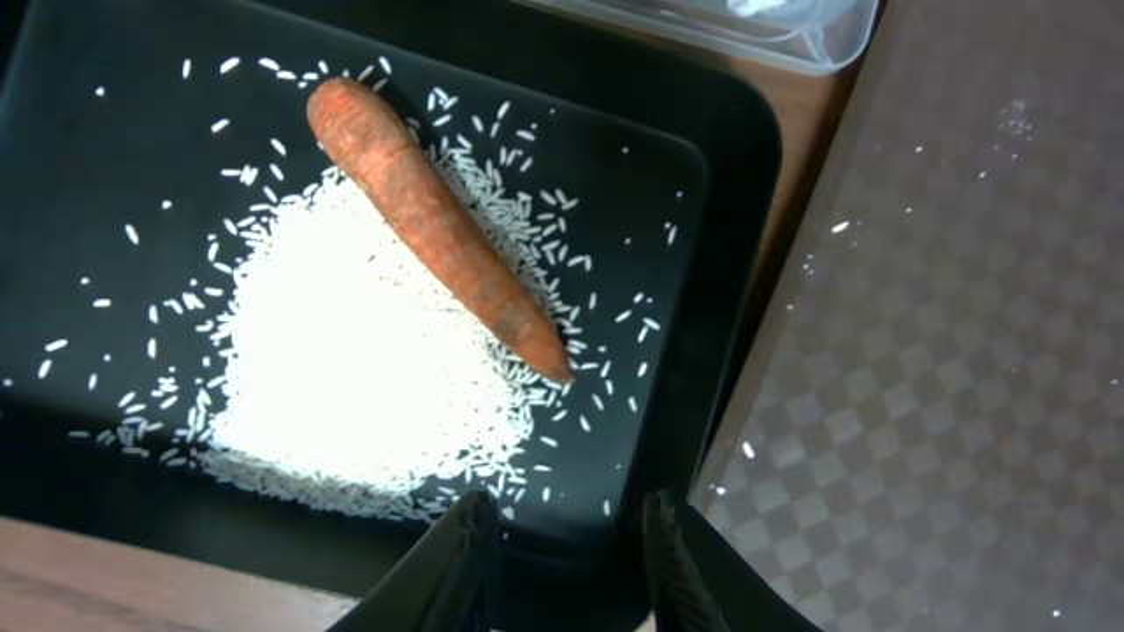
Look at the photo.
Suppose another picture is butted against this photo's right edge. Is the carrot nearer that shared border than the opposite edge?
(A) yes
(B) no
(B) no
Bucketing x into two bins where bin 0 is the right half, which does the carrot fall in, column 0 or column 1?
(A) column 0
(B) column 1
(B) column 1
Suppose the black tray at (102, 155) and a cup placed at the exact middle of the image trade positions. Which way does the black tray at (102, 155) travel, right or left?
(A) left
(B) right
(B) right
